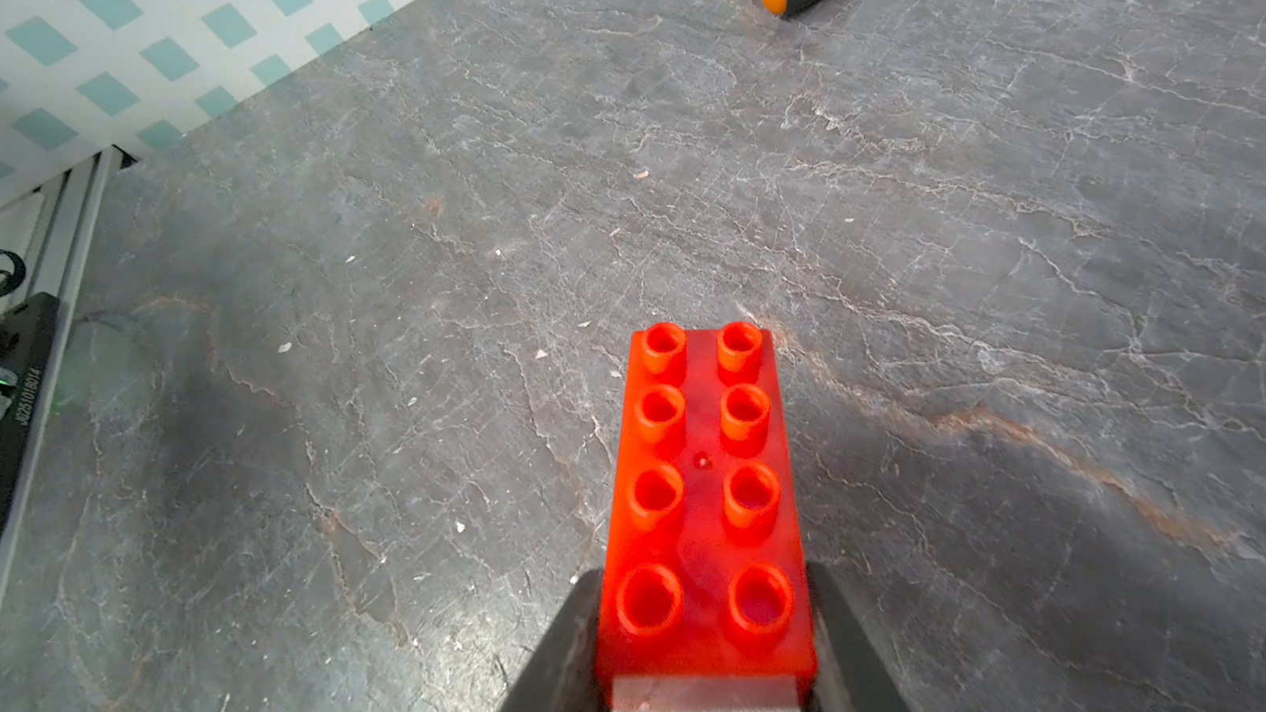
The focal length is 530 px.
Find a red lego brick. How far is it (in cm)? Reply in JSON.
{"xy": [707, 641], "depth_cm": 7.9}
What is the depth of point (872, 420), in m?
0.201
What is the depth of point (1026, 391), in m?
0.193
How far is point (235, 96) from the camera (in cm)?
54.5
